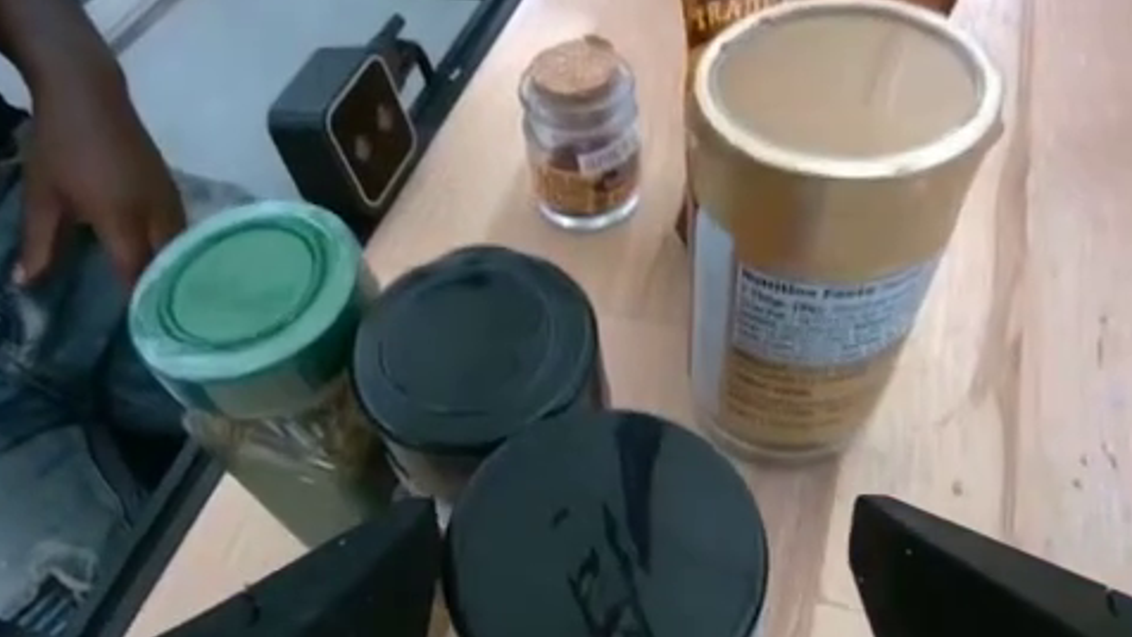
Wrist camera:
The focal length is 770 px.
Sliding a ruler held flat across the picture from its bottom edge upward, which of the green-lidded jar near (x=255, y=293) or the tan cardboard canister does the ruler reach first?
the green-lidded jar
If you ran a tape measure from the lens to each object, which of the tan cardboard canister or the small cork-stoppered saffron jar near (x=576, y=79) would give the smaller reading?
the tan cardboard canister
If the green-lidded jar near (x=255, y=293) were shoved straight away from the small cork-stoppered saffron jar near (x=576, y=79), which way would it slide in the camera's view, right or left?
left
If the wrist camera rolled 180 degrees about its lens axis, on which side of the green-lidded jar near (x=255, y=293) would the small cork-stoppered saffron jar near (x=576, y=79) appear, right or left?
left
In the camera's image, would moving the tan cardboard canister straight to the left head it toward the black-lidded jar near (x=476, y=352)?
yes
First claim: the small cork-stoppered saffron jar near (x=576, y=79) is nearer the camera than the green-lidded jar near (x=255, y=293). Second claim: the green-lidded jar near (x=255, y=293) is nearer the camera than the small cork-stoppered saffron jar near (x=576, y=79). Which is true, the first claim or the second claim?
the second claim
